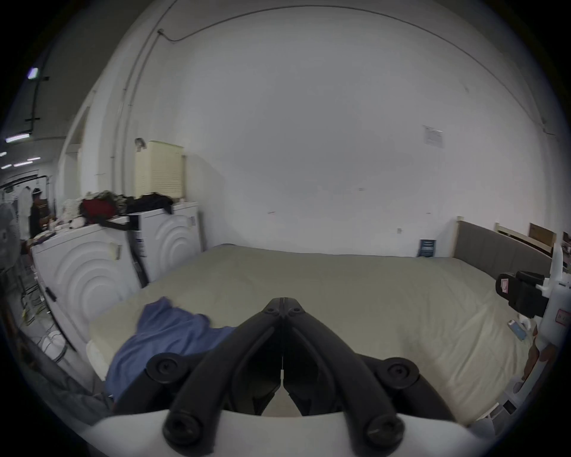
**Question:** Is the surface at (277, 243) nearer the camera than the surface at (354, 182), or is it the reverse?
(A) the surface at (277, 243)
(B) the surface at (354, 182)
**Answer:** B

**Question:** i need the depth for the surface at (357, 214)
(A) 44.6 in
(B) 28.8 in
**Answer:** A

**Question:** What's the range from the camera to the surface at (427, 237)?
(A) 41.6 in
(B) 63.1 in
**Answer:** A

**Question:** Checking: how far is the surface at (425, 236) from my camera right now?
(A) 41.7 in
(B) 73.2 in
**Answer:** A

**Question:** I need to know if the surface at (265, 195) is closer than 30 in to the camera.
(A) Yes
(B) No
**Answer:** B

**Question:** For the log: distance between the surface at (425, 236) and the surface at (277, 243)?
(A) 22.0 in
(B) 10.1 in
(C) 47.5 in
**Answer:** C

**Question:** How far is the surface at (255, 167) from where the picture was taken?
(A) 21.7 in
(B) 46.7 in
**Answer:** B

